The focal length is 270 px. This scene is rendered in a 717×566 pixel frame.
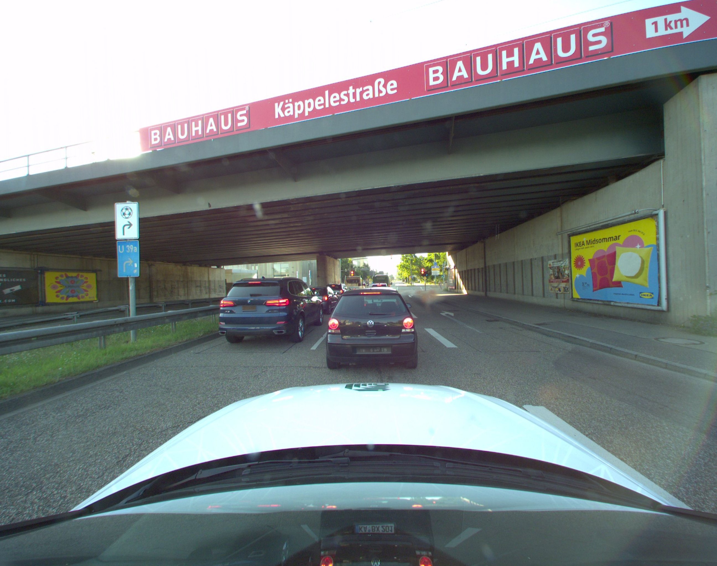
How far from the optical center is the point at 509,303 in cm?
1545

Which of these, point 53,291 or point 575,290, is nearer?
point 575,290

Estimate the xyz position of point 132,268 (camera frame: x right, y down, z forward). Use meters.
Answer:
(-24.24, -1.30, 28.10)

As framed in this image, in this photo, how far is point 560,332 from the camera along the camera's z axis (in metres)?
7.31

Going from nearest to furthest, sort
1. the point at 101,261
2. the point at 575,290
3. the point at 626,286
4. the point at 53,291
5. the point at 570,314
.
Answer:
1. the point at 626,286
2. the point at 570,314
3. the point at 575,290
4. the point at 53,291
5. the point at 101,261

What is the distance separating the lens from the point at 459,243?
27.6m

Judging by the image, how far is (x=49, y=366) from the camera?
4538 mm

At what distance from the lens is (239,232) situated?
17425 millimetres

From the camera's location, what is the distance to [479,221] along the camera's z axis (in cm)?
1683

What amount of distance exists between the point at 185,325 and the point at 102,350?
128 inches

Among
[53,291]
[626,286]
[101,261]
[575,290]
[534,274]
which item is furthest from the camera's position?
[101,261]

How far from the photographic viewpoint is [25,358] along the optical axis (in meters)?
5.19

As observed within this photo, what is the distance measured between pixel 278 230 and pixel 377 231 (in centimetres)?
654

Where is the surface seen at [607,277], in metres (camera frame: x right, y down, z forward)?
(8.38, -0.12, 9.20)

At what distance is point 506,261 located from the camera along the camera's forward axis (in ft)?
57.6

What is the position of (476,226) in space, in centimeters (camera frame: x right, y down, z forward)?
(760, -366, 1807)

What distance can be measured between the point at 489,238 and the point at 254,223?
16.6 meters

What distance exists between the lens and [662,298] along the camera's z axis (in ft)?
24.0

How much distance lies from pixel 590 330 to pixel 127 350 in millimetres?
11059

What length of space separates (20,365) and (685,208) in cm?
1480

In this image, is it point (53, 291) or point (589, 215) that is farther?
point (53, 291)

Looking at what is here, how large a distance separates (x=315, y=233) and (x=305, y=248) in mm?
7926
